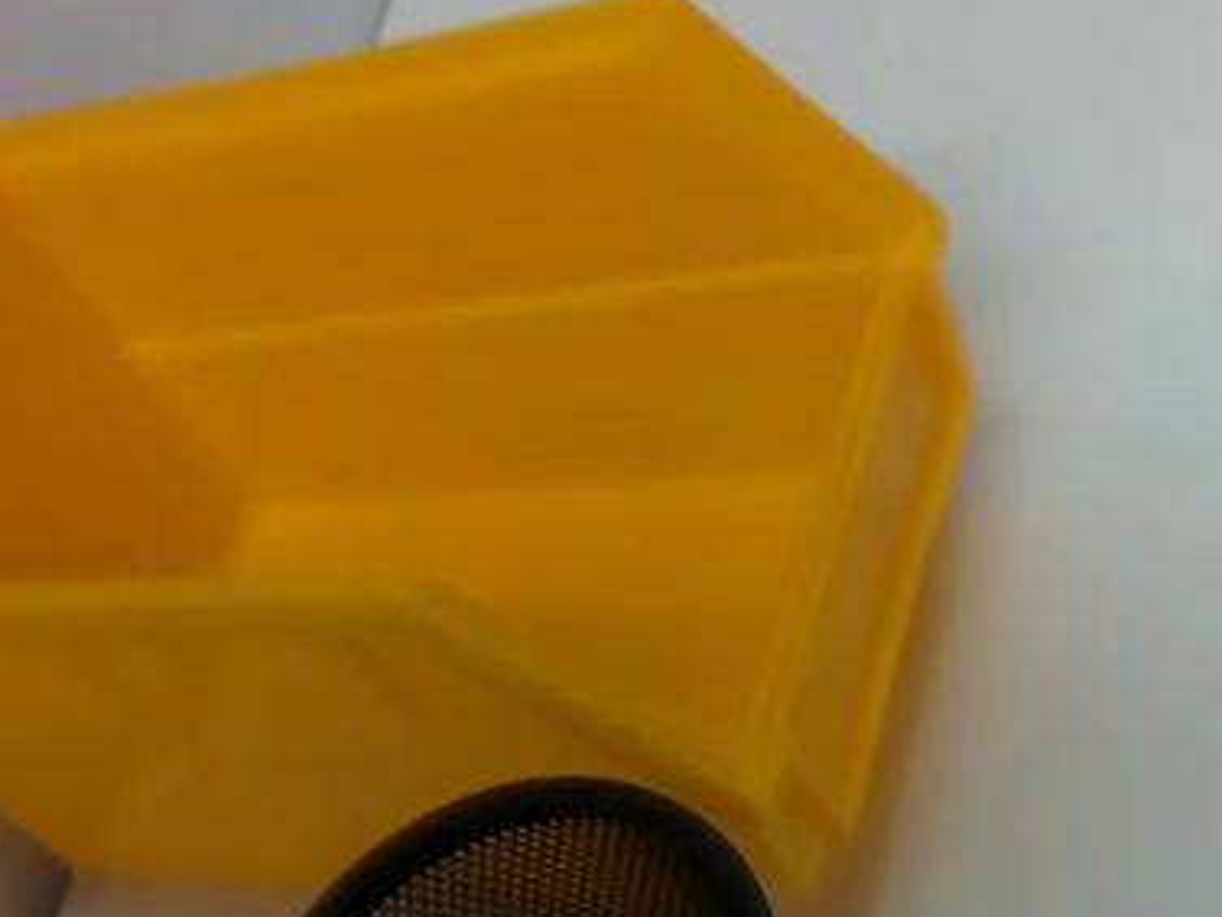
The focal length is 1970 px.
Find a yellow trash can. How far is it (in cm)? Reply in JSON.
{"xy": [316, 450], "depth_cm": 49.5}
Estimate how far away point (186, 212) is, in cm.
44.0
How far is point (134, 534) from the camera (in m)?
0.49
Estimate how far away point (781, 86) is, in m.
0.37
